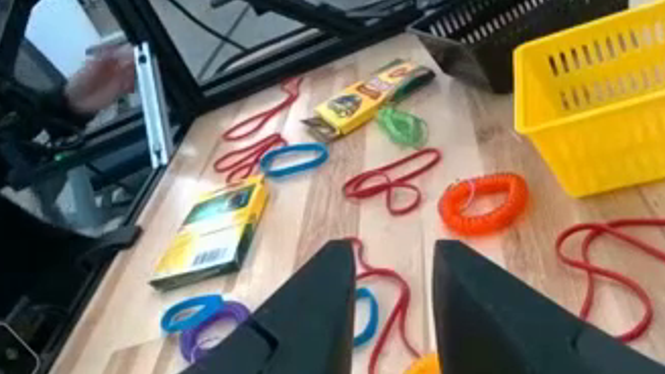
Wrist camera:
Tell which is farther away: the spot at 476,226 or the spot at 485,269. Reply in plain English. The spot at 476,226, by depth.
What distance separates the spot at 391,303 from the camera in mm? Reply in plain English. Somewhere near 364 millimetres.
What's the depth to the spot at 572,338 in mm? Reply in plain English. Maybe 71 millimetres.
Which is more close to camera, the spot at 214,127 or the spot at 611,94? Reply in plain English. That's the spot at 611,94.
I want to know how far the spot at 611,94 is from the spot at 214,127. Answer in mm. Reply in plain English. My estimate is 454 millimetres.
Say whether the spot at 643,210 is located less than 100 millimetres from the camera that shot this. no
